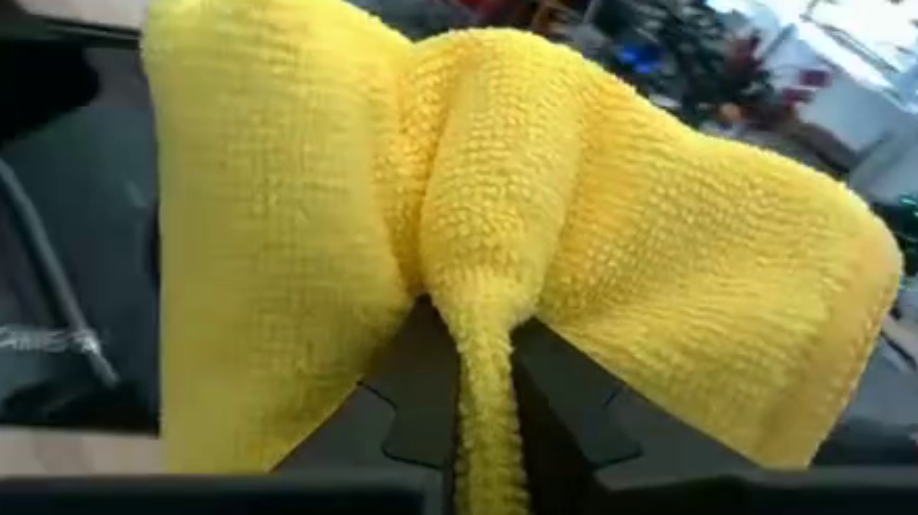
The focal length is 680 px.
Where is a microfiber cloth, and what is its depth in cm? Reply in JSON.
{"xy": [395, 169], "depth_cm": 10.4}
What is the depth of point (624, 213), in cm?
10.0
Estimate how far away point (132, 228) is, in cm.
41.4
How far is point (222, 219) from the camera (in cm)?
10.2
